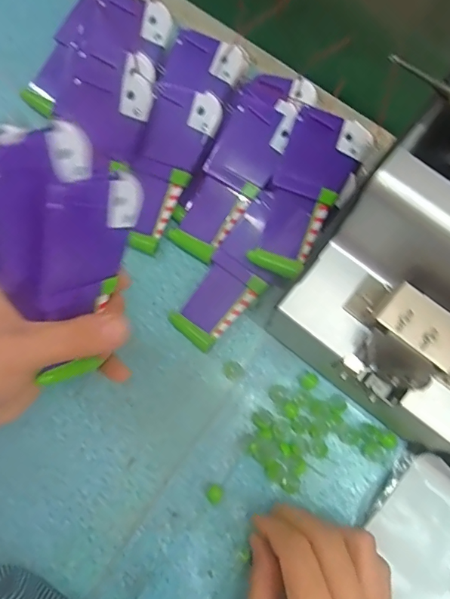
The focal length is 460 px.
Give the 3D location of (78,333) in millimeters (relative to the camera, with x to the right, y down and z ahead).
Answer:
(-75, 18, 235)

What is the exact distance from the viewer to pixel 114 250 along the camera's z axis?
0.244m

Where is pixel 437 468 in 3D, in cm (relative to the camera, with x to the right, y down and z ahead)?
(13.9, 11.1, 30.0)

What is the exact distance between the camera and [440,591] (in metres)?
0.290

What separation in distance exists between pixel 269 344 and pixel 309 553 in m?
0.134

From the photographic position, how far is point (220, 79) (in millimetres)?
340

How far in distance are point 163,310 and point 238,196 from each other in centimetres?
10.0

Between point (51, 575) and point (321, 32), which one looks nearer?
point (51, 575)

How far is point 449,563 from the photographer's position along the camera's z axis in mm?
293

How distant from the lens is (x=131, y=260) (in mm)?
341

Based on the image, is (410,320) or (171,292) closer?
(410,320)

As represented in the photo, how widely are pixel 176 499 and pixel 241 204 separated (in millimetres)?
209

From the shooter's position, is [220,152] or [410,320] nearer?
[410,320]

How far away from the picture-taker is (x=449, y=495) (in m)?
0.299

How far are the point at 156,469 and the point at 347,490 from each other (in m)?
0.130

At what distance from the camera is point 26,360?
0.746ft

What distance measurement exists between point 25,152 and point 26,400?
14.2 cm

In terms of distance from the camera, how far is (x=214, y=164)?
1.089 ft

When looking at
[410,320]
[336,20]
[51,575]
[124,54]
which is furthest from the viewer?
[336,20]

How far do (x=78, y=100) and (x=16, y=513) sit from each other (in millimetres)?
282

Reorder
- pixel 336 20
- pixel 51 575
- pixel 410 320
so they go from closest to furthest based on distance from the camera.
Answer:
pixel 410 320, pixel 51 575, pixel 336 20

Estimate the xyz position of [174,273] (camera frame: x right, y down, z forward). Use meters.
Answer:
(-0.038, -0.020, 0.345)

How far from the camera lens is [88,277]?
9.33 inches
